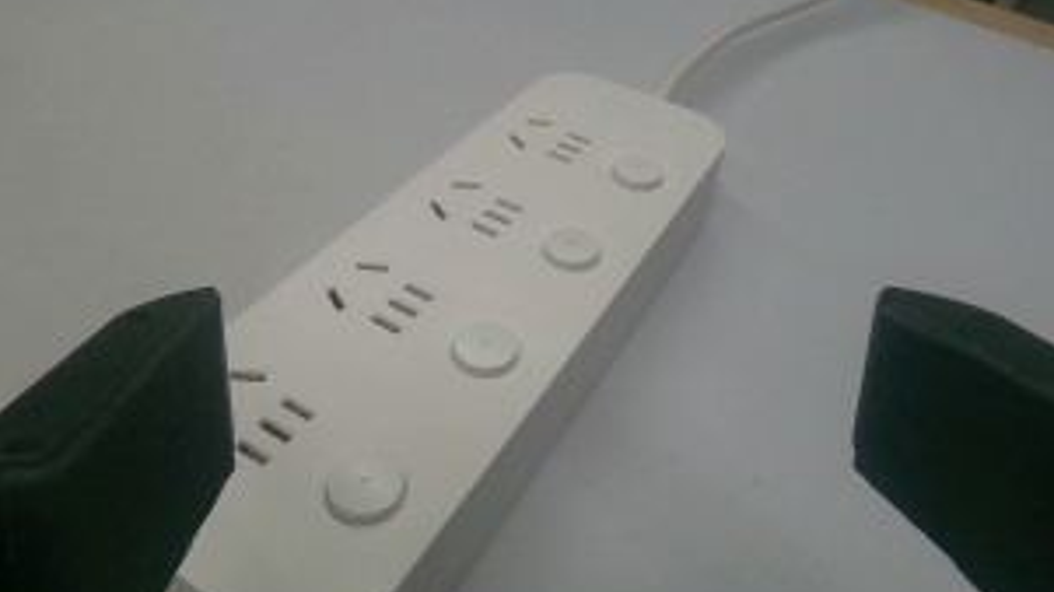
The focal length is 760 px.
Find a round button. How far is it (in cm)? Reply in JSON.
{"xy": [365, 488], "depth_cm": 13.9}
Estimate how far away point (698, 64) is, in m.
0.316
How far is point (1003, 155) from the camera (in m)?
0.309
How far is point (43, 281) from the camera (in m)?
0.216
